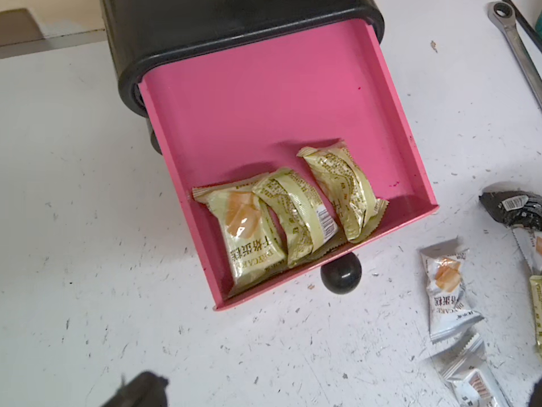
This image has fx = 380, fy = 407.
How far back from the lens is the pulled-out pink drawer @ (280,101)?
approx. 0.307 m
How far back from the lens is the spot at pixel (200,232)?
approx. 0.283 m
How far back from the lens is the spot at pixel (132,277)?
approx. 0.396 m
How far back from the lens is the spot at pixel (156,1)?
approx. 0.276 m
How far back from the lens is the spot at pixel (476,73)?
approx. 0.447 m
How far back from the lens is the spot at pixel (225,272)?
approx. 0.300 m
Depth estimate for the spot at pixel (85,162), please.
approx. 0.443 m
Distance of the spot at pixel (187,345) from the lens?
approx. 0.371 m
